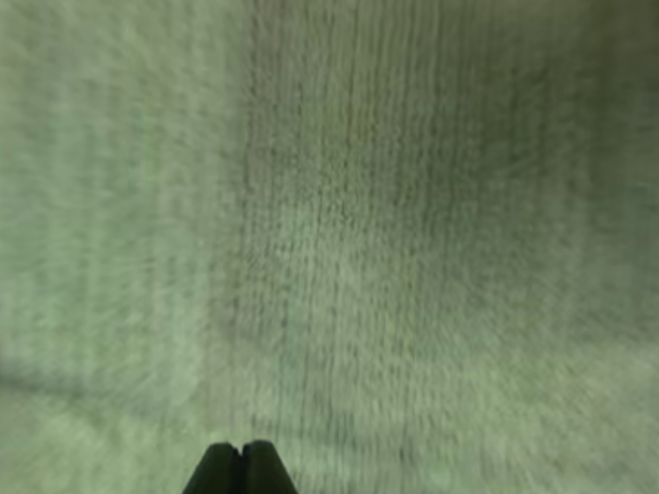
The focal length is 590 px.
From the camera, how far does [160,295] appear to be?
175mm

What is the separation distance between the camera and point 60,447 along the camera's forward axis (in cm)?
17.7

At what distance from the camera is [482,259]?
17.2 centimetres

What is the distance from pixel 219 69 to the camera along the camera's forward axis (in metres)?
0.17

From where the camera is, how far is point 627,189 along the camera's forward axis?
0.560 feet

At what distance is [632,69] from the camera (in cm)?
17.0

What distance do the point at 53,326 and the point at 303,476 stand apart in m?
0.09

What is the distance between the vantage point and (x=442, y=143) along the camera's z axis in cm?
17.1

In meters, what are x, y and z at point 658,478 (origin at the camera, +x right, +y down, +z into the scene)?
(0.089, 0.064, 0.173)

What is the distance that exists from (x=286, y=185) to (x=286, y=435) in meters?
0.07

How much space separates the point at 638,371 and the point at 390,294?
6.9 centimetres

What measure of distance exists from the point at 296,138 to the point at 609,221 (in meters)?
0.09

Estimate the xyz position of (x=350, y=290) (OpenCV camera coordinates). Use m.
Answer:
(0.005, 0.013, 0.173)

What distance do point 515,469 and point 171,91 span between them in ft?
0.49

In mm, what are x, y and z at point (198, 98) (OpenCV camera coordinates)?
(-39, -44, 172)

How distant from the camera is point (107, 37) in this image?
6.78 inches

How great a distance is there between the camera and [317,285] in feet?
0.57

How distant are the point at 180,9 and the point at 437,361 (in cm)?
12.7
